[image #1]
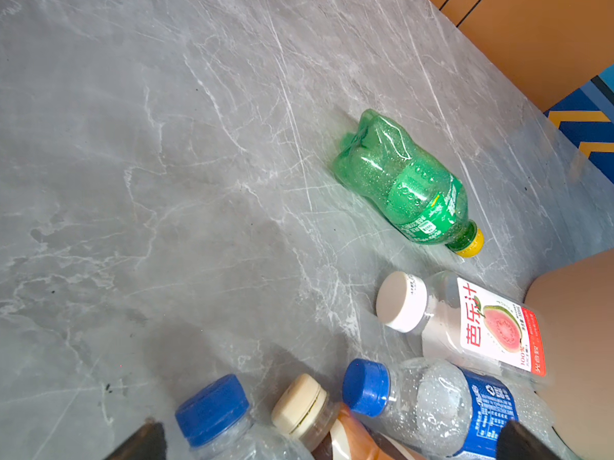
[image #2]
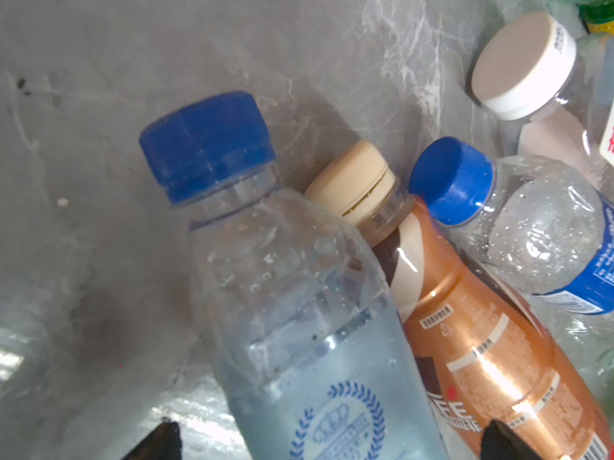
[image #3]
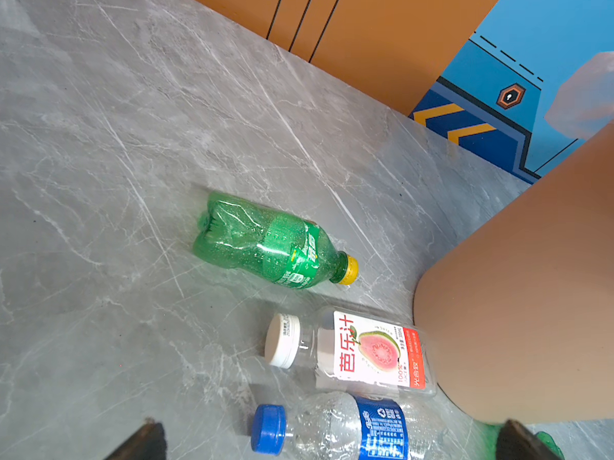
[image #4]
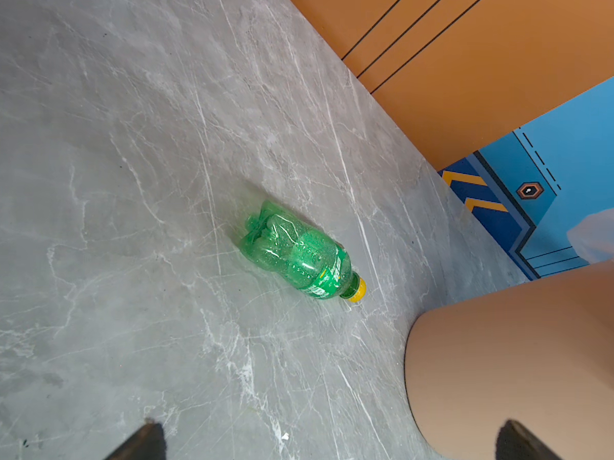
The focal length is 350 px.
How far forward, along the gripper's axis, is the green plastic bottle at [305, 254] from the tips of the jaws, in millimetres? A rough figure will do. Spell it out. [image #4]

two hundred thirty-three millimetres

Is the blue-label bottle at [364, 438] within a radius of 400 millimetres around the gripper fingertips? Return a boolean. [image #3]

true

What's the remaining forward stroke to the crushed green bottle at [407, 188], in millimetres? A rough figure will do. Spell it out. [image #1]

one hundred ninety-three millimetres

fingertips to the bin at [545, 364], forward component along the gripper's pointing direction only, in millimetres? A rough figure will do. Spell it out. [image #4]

one hundred sixty-six millimetres

